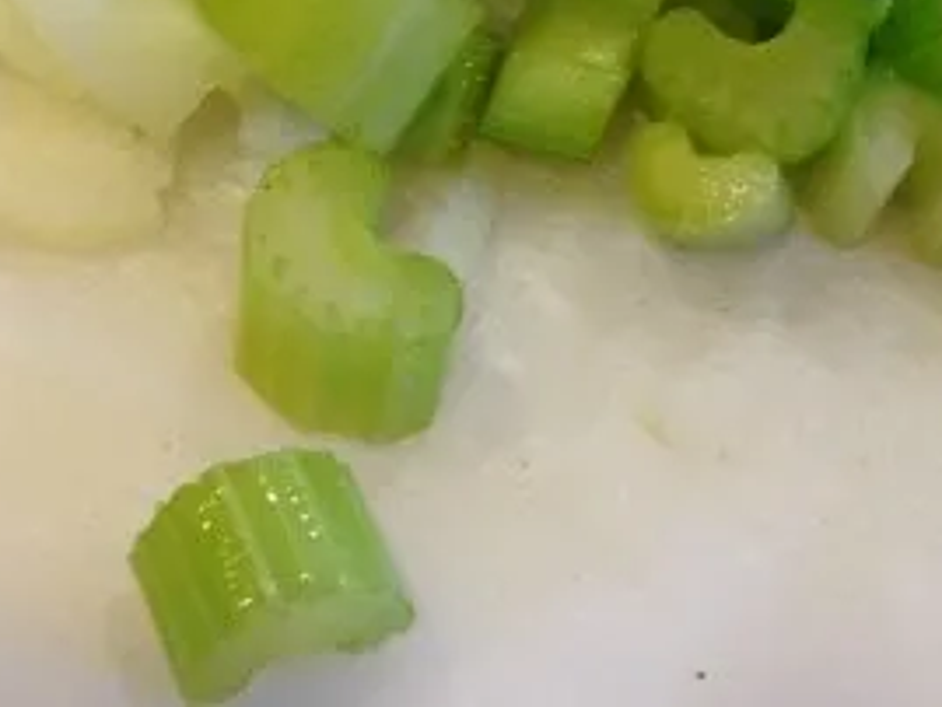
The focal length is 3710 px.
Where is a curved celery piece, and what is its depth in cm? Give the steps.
Location: (341, 302)
Edge pixels: (299, 152), (379, 439)
Size in pixels = sqrt((379 - 299)**2 + (439 - 152)**2) = 298 px
True size ~ 1.7 cm
Depth = focal length * true size / size in pixels = 3710 * 1.7 / 298 = 21.2 cm
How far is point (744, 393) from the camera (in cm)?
21.3
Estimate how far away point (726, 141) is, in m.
0.215
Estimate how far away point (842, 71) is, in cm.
21.1
